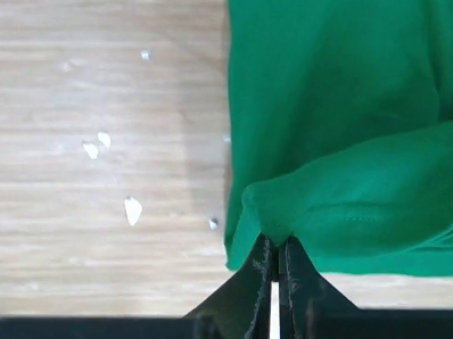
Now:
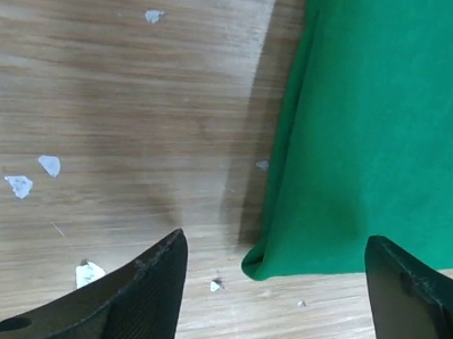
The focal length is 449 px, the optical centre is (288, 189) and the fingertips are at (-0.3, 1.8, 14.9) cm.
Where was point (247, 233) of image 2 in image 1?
[225, 187]
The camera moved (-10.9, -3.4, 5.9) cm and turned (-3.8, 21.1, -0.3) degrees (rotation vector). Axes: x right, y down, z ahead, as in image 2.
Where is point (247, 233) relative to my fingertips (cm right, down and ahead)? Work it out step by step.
In image 1: (225, 187)
Lens distortion: small
Without the rotation = (225, 187) rotated by (3.8, -21.1, 0.3) degrees = (38, 154)
Parallax in x = 38 − 247 = -209 px
Pixels from centre = 38 − 288 = -250 px
Depth = (focal length × move right − pixels from centre × move ahead) / parallax = (449 × (-10.9) − (-250) × 5.9) / (-209) = (-4894.1 − (-1475)) / (-209) = -3419.1 / (-209) = 16.4 cm
Right of the camera = (x − centre x) × depth / focal length = (247 − 288) × 16.4 / 449 = -1.5 cm
Down from the camera = (y − centre y) × depth / focal length = (233 − 189) × 16.4 / 449 = 1.6 cm
Offset = (right, down, depth) − fingertips = (-1.5, 1.6, 16.4) − (-0.3, 1.8, 14.9) = (-1.2, -0.2, 1.5) cm
Between the fingers? maybe
